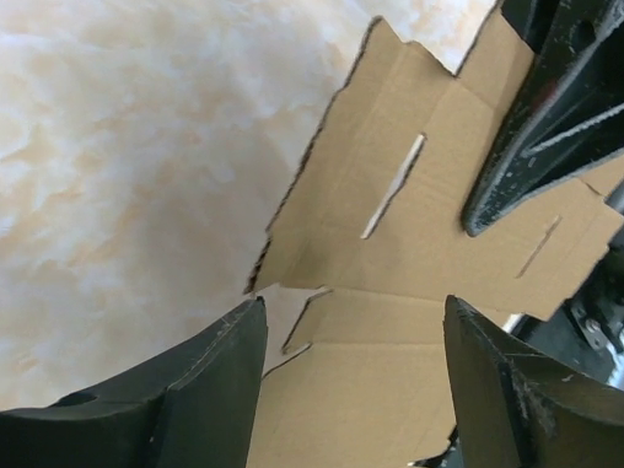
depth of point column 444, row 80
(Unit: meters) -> 0.146 m.
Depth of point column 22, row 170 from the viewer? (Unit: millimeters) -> It's 253 mm away.
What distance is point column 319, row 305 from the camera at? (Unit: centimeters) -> Somewhere near 16.8 cm.
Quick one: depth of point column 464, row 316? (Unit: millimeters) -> The camera is 121 mm from point column 464, row 316.
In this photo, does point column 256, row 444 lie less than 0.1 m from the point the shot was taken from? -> nope
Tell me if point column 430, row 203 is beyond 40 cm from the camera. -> nope
